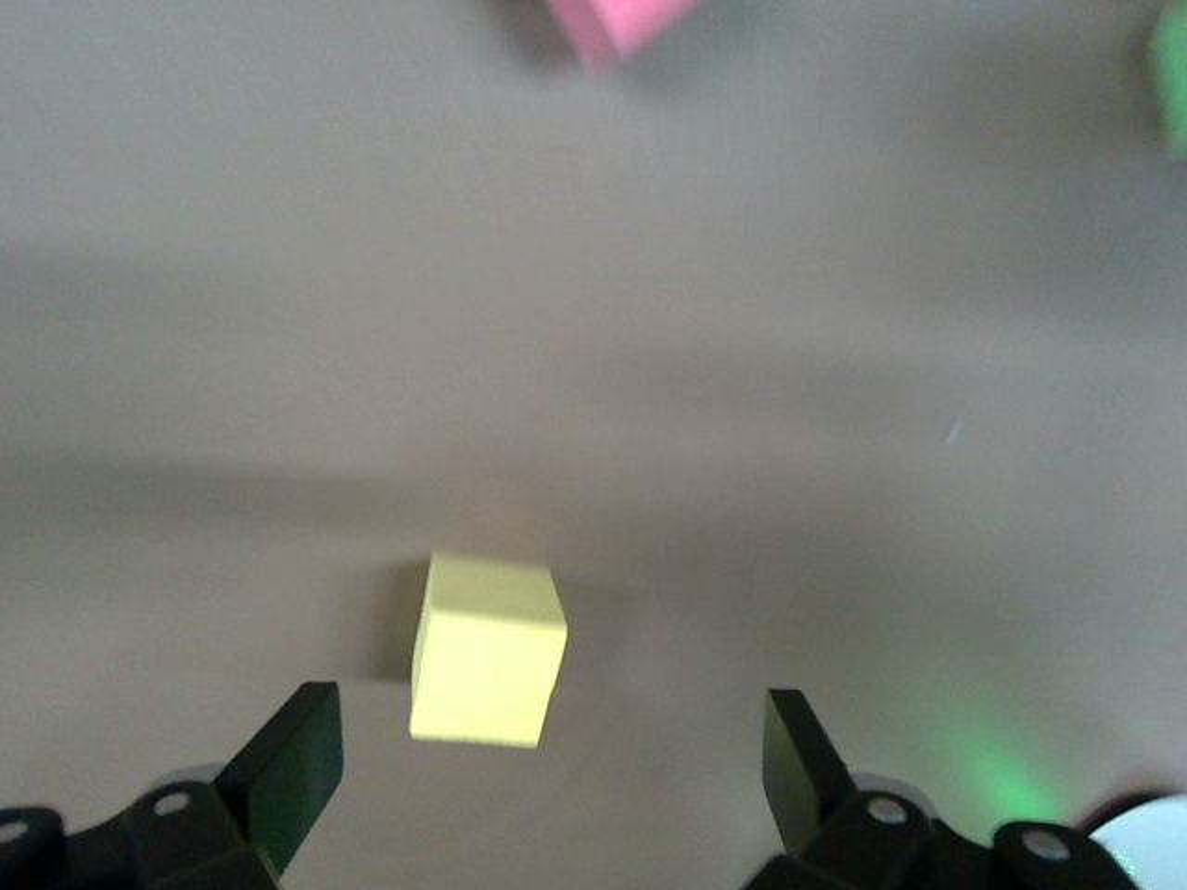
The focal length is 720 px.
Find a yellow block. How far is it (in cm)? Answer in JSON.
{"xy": [485, 651], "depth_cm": 30.6}
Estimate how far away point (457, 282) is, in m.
0.306
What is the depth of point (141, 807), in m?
0.103
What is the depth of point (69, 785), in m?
0.362
